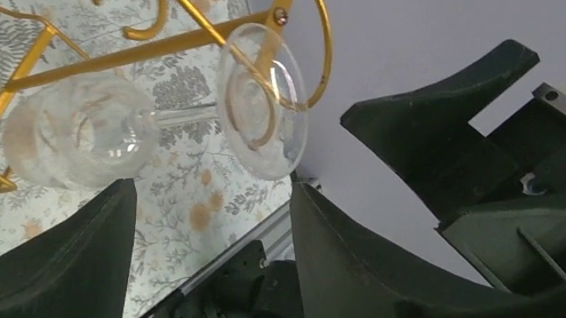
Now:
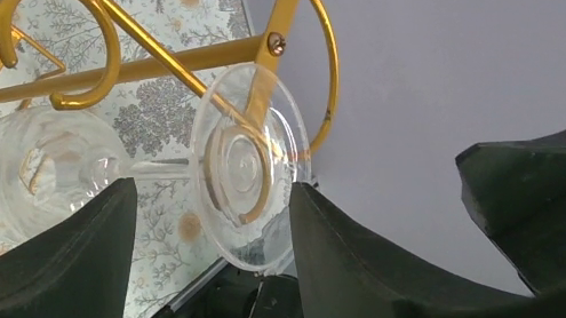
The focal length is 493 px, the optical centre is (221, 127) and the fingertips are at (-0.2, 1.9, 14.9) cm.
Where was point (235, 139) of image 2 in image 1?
[248, 83]
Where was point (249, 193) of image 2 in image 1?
[261, 125]
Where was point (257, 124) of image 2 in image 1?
[265, 73]
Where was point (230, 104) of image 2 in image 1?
[244, 55]
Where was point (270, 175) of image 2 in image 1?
[276, 113]
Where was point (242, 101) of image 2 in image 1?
[254, 55]
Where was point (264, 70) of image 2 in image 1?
[271, 31]
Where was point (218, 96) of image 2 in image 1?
[235, 47]
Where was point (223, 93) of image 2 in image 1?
[238, 46]
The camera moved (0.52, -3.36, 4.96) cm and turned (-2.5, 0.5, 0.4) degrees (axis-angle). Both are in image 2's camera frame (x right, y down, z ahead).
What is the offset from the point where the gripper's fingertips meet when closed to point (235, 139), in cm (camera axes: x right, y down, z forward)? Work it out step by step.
In image 1: (248, 83)
Lens distortion: small
With the camera's turn undone = (248, 83) rotated by (2.5, -0.5, -0.4) degrees = (243, 61)
Shift in y = 61 − 139 = -78 px
Pixels from centre = 61 − 127 = -66 px
Depth = (focal length × move down − pixels from centre × move ahead) ÷ shift = (493 × (-3.36) − (-66) × 4.96) ÷ (-78) = (-1656.48 − (-327.36)) ÷ (-78) = -1329.12 ÷ (-78) = 17.0 cm
Right of the camera = (x − centre x) × depth ÷ focal length = (235 − 221) × 17.0 ÷ 493 = 0.5 cm
Down from the camera = (y − centre y) × depth ÷ focal length = (139 − 127) × 17.0 ÷ 493 = 0.4 cm
Offset = (right, down, depth) − fingertips = (0.5, 0.4, 17.0) − (-0.2, 1.9, 14.9) = (0.7, -1.5, 2.1) cm
Would the fingertips close on that exact spot? no
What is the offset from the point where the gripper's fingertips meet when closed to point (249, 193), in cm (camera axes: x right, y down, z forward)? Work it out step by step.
In image 1: (261, 125)
Lens distortion: small
With the camera's turn undone = (261, 125) rotated by (2.5, -0.5, -0.4) degrees = (257, 103)
Shift in y = 103 − 193 = -90 px
Pixels from centre = 103 − 127 = -24 px
Depth = (focal length × move down − pixels from centre × move ahead) ÷ shift = (493 × (-3.36) − (-24) × 4.96) ÷ (-90) = (-1656.48 − (-119.04)) ÷ (-90) = -1537.44 ÷ (-90) = 17.1 cm
Right of the camera = (x − centre x) × depth ÷ focal length = (249 − 221) × 17.1 ÷ 493 = 1.0 cm
Down from the camera = (y − centre y) × depth ÷ focal length = (193 − 127) × 17.1 ÷ 493 = 2.3 cm
Offset = (right, down, depth) − fingertips = (1.0, 2.3, 17.1) − (-0.2, 1.9, 14.9) = (1.2, 0.4, 2.2) cm
Would the fingertips close on that exact spot? no
